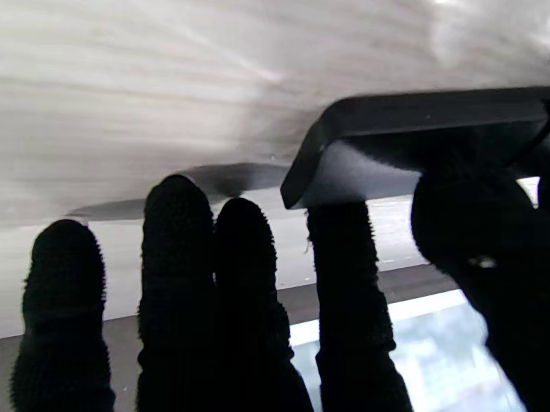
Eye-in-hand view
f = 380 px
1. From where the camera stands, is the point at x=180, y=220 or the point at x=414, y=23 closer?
the point at x=414, y=23
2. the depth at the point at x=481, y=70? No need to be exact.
approx. 0.08m
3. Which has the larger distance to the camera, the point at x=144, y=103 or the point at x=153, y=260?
the point at x=153, y=260
